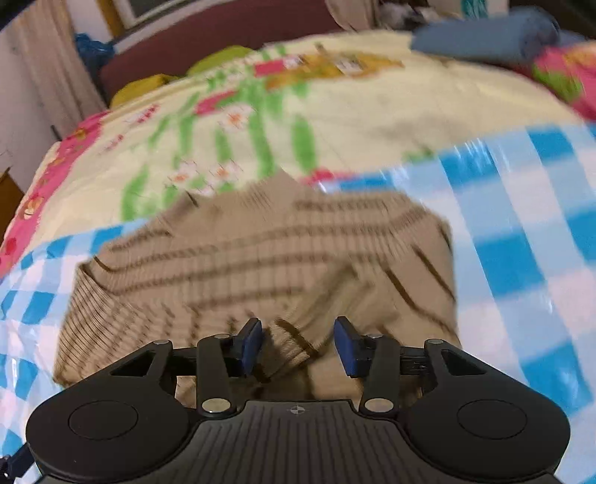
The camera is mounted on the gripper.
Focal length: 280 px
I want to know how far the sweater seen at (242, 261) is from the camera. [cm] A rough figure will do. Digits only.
23
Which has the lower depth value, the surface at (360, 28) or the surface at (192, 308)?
surface at (192, 308)
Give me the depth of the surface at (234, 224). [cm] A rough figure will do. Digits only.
26
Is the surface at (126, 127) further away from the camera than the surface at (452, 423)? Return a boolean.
true
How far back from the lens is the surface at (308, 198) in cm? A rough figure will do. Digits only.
26
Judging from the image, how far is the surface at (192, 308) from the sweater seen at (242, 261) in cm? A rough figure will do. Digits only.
6
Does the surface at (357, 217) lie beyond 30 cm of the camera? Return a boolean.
false
